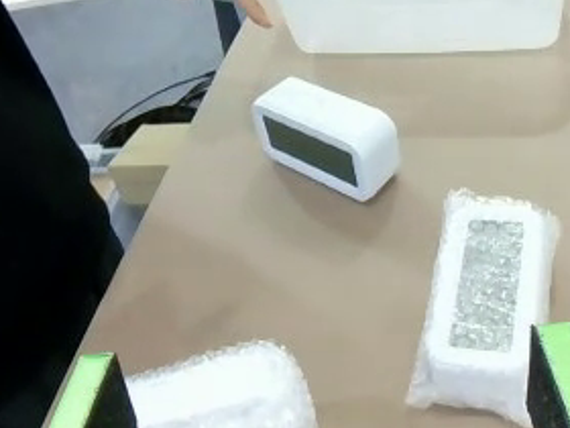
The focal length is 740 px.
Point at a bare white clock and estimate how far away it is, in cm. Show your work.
Pixel: (328, 135)
Edge pixels: (255, 102), (397, 169)
Size in the image = √((397 − 255)² + (169 − 102)²) = 157 px
True size ≈ 14.0 cm
Distance from the camera = focal length × true size ÷ size in the image = 740 × 14.0 ÷ 157 = 66.0 cm
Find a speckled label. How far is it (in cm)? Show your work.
Pixel: (483, 300)
Edge pixels: (458, 281), (519, 287)
Size in the image = √((519 − 458)² + (287 − 281)²) = 61 px
True size ≈ 4.2 cm
Distance from the camera = focal length × true size ÷ size in the image = 740 × 4.2 ÷ 61 = 51.0 cm
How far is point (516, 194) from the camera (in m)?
0.614
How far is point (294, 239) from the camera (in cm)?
62.9
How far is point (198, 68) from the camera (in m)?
2.557
